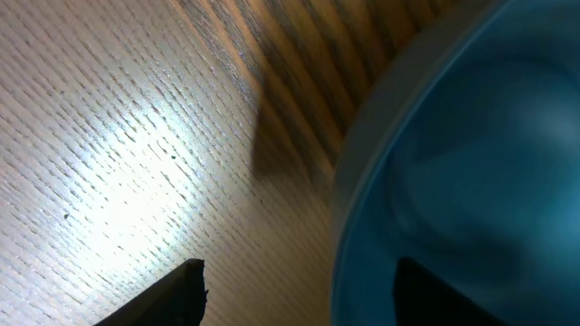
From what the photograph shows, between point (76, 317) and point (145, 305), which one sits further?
point (76, 317)

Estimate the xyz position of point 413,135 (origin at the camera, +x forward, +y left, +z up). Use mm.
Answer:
(120, -49, 11)

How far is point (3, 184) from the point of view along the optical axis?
0.395ft

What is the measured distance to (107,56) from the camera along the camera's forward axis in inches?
4.20

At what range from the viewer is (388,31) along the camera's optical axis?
0.367 feet

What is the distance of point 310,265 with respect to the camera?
5.89 inches

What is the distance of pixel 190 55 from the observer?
0.109m

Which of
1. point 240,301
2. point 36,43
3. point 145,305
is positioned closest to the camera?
point 145,305

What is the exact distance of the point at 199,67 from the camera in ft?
0.363

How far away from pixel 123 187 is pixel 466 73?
14.2 cm

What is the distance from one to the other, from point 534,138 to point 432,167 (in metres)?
0.044

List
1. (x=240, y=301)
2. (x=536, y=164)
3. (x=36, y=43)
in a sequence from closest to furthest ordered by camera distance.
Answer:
1. (x=36, y=43)
2. (x=536, y=164)
3. (x=240, y=301)

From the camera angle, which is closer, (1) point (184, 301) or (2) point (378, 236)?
(1) point (184, 301)

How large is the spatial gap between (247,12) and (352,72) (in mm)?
43

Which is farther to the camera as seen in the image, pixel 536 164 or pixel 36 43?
pixel 536 164

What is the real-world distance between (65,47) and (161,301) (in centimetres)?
9.3

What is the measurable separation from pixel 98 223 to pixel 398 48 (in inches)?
5.58

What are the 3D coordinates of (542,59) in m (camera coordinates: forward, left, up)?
(0.112, -0.094, 0.038)

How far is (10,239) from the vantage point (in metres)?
0.130

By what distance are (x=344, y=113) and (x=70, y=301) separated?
0.154m

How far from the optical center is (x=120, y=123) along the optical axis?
116 mm

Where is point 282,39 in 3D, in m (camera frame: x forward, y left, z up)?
(0.110, 0.003, 0.044)

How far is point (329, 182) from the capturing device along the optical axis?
133mm
